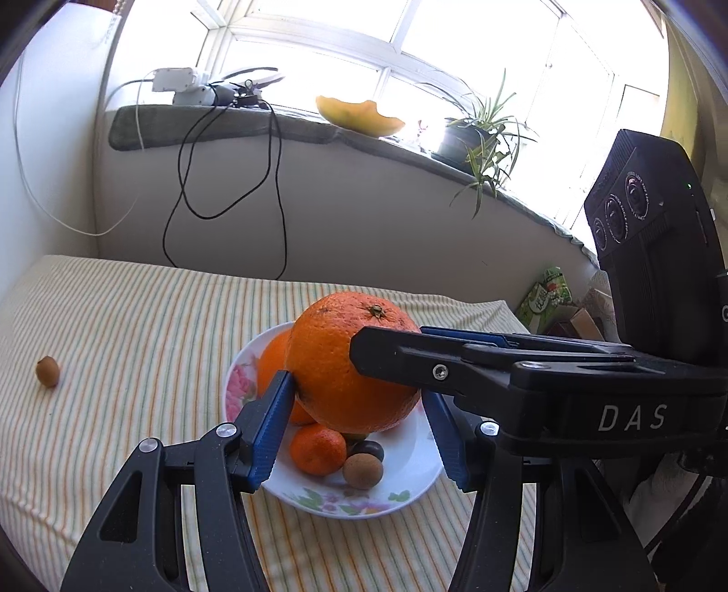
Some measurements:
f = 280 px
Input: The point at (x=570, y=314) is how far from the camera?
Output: approx. 71 centimeters
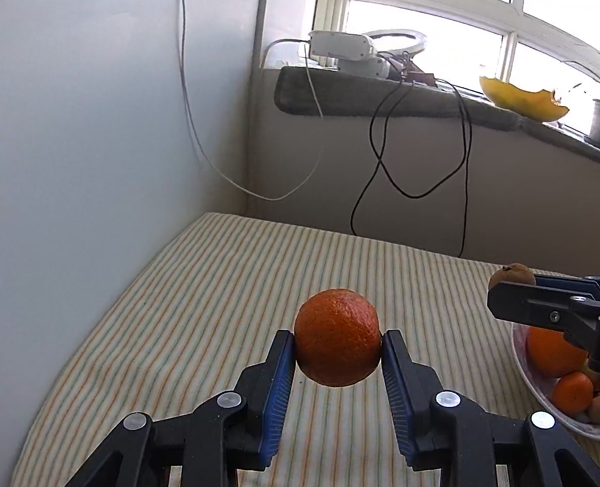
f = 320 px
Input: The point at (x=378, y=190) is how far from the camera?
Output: approx. 54 centimeters
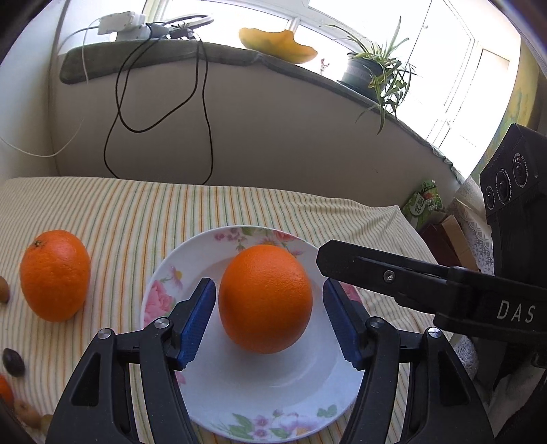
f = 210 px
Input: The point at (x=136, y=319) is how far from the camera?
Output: approx. 13 centimeters
